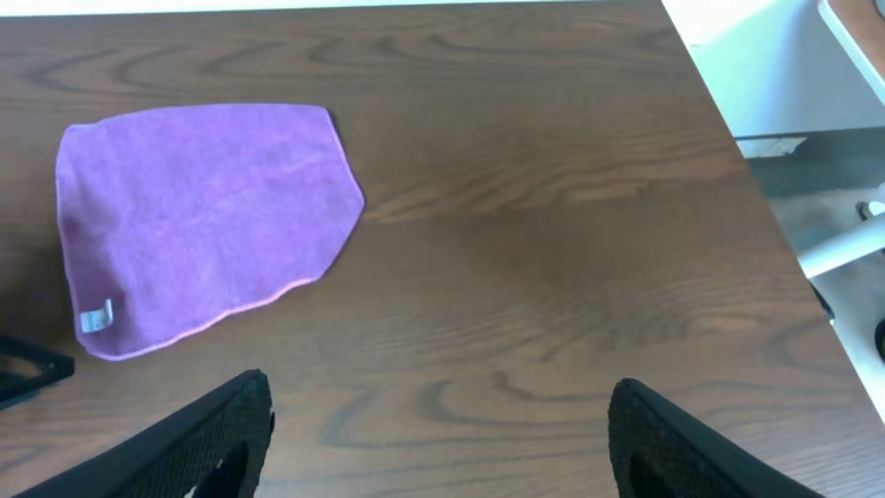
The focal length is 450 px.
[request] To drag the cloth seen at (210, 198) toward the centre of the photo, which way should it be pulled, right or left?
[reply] right
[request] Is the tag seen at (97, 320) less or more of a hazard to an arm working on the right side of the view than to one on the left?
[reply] less
